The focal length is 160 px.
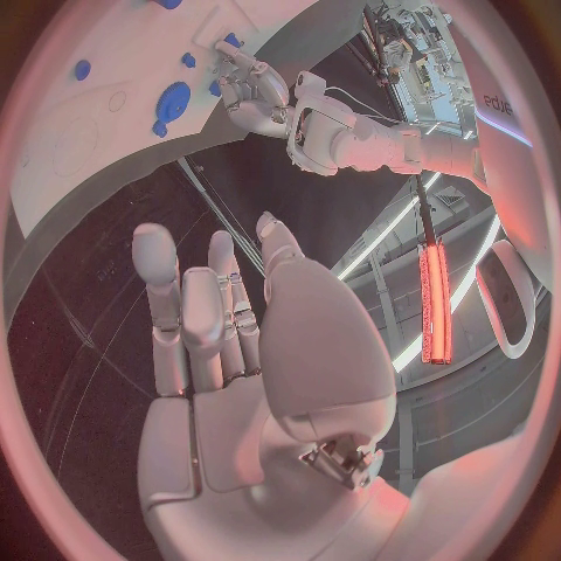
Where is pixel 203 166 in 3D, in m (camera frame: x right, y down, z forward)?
(-0.437, -0.560, 0.818)

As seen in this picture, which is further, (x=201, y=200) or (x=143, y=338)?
(x=201, y=200)

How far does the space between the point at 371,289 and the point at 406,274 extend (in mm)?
685

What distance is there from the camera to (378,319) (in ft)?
7.107

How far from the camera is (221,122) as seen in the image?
1.157 feet

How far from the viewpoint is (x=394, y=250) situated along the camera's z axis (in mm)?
2686

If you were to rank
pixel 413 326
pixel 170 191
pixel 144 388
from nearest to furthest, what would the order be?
pixel 144 388, pixel 170 191, pixel 413 326

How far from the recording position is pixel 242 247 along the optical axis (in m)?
0.895

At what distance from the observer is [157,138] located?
19.2 cm

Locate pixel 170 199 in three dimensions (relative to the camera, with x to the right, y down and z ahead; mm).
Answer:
(-554, -342, 682)

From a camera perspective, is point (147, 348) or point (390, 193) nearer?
point (147, 348)

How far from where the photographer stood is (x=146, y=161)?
0.697 feet

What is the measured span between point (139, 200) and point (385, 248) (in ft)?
12.443

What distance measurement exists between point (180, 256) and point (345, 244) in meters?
1.173

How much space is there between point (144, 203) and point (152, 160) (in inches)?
20.46

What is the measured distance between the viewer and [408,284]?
2.070 meters

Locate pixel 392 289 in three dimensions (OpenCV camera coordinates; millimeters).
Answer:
(2018, 129, 2274)

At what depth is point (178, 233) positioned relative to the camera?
72.7 centimetres

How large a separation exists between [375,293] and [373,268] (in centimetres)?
38.7

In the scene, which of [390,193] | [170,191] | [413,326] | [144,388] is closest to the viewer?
[144,388]

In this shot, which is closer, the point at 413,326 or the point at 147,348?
the point at 147,348

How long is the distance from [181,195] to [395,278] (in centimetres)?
309.7

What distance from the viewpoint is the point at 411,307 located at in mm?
1979
